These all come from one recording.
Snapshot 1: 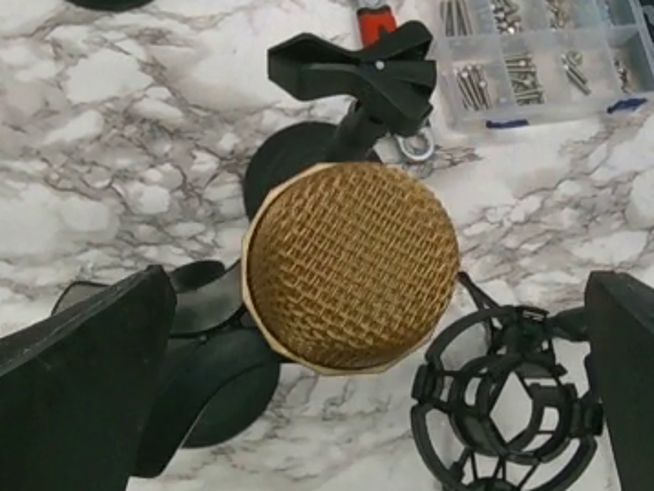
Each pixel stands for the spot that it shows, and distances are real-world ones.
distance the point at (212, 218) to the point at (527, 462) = 29.0 centimeters
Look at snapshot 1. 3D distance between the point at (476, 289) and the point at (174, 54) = 28.7 centimeters
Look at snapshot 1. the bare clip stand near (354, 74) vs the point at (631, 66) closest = the bare clip stand near (354, 74)
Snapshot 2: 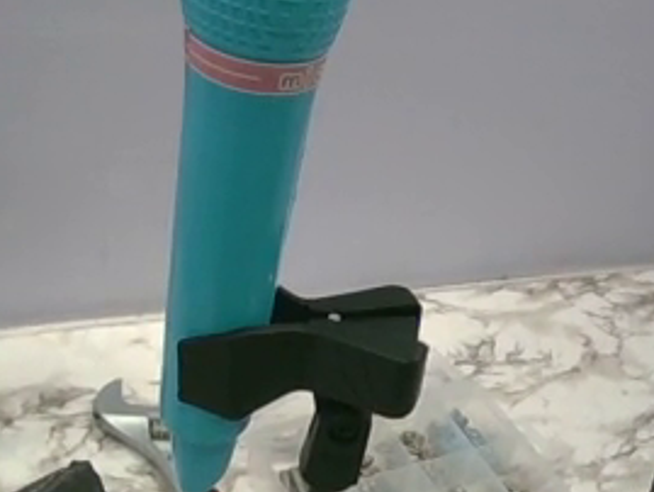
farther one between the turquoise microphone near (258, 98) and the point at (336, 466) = the point at (336, 466)
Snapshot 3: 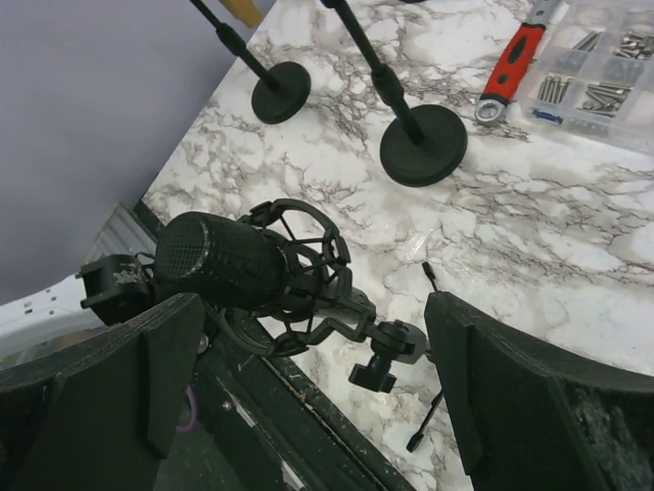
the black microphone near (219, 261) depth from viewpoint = 17.9 centimeters
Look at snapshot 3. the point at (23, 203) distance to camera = 67.6 centimeters
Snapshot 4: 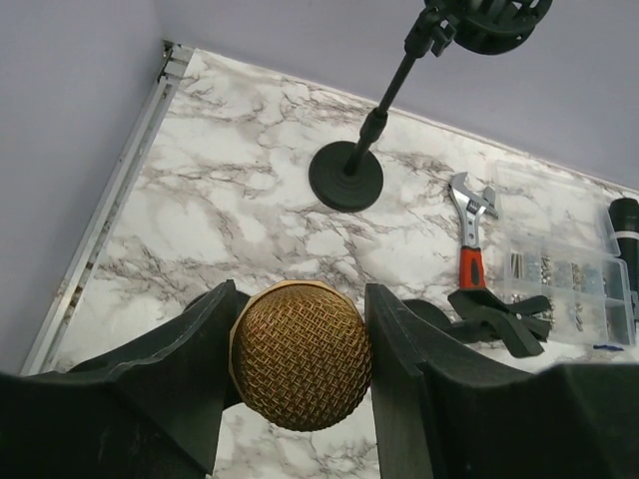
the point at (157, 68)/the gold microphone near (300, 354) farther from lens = the point at (157, 68)
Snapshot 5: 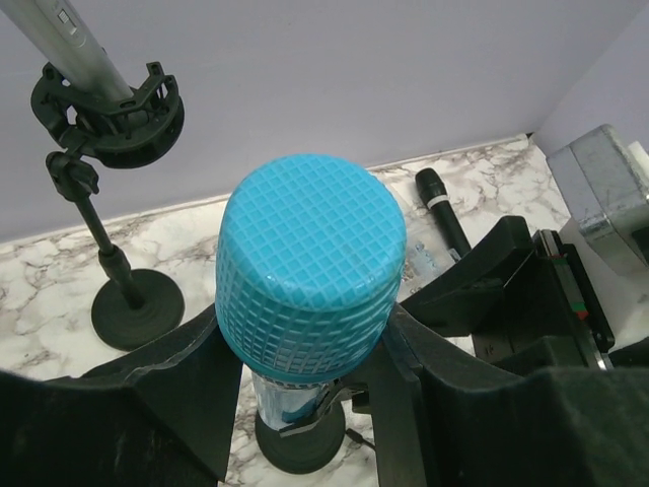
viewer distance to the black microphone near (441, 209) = 66.5 centimeters
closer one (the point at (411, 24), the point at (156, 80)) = the point at (156, 80)
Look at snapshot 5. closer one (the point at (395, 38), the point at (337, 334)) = the point at (337, 334)
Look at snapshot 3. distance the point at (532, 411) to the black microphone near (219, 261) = 13.9 centimeters
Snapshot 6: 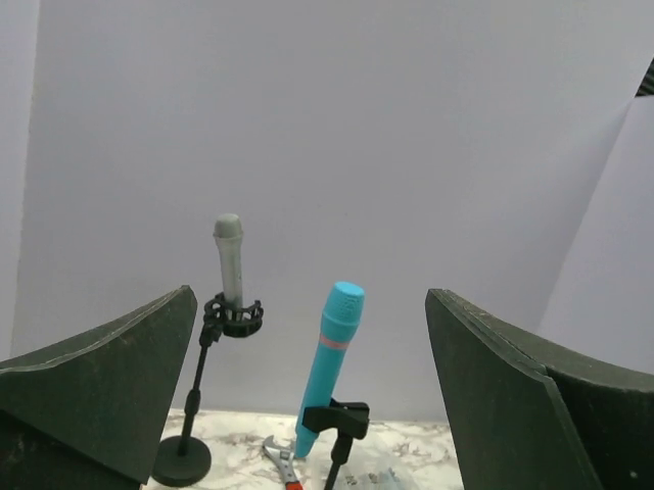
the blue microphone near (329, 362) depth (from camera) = 46.9 centimeters
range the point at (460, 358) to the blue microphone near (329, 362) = 37.2 centimeters
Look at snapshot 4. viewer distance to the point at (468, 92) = 58.0 centimeters
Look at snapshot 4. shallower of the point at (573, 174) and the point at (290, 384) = the point at (290, 384)
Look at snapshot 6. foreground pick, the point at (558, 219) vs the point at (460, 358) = the point at (460, 358)
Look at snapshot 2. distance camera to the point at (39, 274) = 74.3 centimeters
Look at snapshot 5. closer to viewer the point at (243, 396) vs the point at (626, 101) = the point at (243, 396)
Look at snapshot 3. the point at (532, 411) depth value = 7.3 centimeters
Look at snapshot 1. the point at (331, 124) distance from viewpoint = 54.4 centimeters
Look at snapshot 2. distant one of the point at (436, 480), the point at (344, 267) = the point at (344, 267)
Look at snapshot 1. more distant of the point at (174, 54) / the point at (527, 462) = the point at (174, 54)
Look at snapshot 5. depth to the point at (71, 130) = 29.4 centimeters
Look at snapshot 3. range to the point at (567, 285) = 39.3 centimeters
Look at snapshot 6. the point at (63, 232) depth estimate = 70.7 centimeters
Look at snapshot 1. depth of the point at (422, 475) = 51.6 centimeters
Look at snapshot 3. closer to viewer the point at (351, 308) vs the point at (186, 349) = the point at (186, 349)
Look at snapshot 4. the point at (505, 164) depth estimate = 64.1 centimeters
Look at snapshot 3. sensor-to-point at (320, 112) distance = 61.1 centimeters
